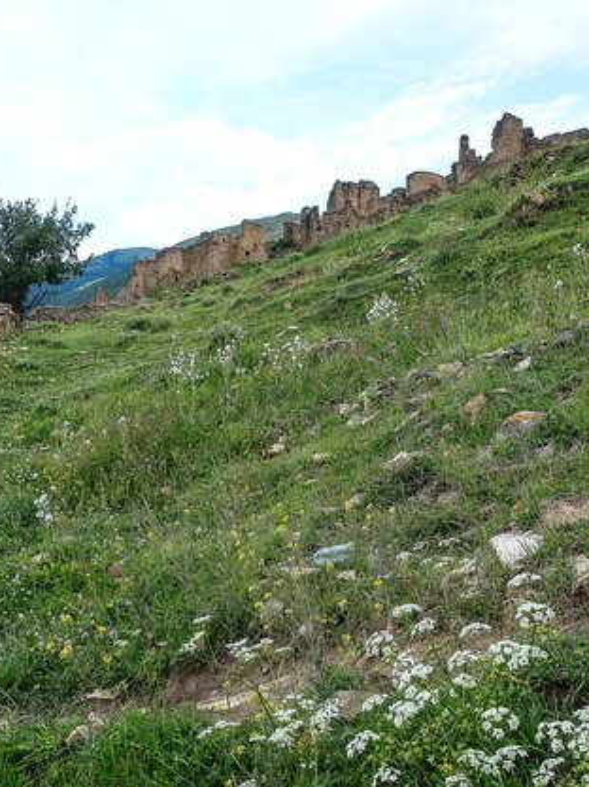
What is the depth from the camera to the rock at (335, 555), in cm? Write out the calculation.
Edge pixels: (311, 559), (354, 551)
Real size across the line of sight ≈ 24.9 cm
Size in the image = √((354 - 311)² + (559 - 551)²) = 44 px
Focal length ≈ 770 px
Distance = focal length × real size / size in the image = 770 × 24.9 / 44 = 435.8 cm
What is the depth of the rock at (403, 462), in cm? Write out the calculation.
Edge pixels: (387, 472), (416, 451)
Real size across the line of sight ≈ 23.9 cm
Size in the image = √((416 - 387)² + (472 - 451)²) = 36 px
Distance = focal length × real size / size in the image = 770 × 23.9 / 36 = 511.2 cm
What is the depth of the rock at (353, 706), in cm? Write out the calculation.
Edge pixels: (333, 696), (372, 696)
Real size across the line of sight ≈ 15.1 cm
Size in the image = 372 - 333 = 39 px
Distance = focal length × real size / size in the image = 770 × 15.1 / 39 = 298.1 cm
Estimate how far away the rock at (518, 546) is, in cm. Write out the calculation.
Edge pixels: (489, 542), (542, 542)
Real size across the line of sight ≈ 25.6 cm
Size in the image = 542 - 489 = 53 px
Distance = focal length × real size / size in the image = 770 × 25.6 / 53 = 371.9 cm
